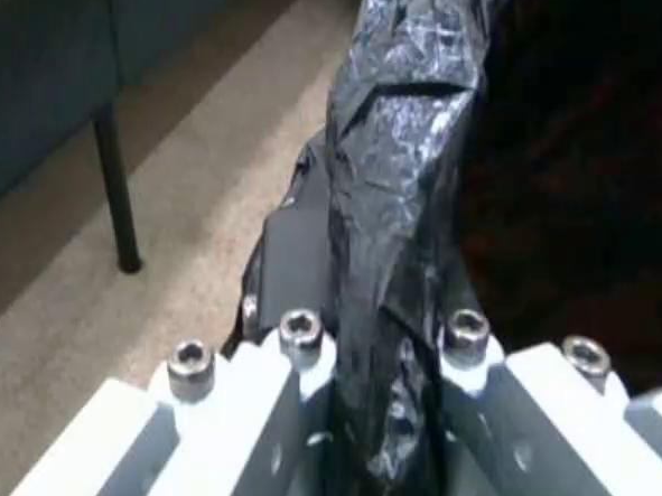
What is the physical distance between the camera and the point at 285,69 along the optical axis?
39.19 inches

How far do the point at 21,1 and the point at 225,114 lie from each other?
51.1 centimetres

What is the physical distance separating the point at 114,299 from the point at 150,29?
240mm

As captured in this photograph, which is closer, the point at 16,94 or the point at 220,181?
the point at 16,94

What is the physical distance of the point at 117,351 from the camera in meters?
0.594

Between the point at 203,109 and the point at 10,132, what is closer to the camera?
the point at 10,132

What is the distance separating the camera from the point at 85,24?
18.03 inches

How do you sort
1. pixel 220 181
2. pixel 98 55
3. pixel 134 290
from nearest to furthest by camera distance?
pixel 98 55 → pixel 134 290 → pixel 220 181

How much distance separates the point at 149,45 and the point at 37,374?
0.945ft

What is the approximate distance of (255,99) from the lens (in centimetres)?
92.8

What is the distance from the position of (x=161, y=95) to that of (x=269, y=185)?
0.912 feet

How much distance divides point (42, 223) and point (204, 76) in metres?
0.365

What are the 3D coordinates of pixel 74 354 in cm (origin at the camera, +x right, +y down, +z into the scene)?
(-28.0, 8.7, 58.8)

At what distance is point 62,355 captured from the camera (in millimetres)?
587

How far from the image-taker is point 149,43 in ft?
1.844

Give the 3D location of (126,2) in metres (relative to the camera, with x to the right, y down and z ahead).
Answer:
(-0.195, -0.175, 0.502)

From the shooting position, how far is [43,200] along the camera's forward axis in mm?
730

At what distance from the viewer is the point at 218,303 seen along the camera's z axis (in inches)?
25.17

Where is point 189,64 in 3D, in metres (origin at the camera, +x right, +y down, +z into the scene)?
(-0.263, -0.256, 0.993)

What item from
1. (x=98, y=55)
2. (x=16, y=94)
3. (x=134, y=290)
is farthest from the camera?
(x=134, y=290)

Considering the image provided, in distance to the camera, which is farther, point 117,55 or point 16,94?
point 117,55

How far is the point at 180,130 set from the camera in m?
0.858

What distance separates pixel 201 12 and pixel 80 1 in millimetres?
219
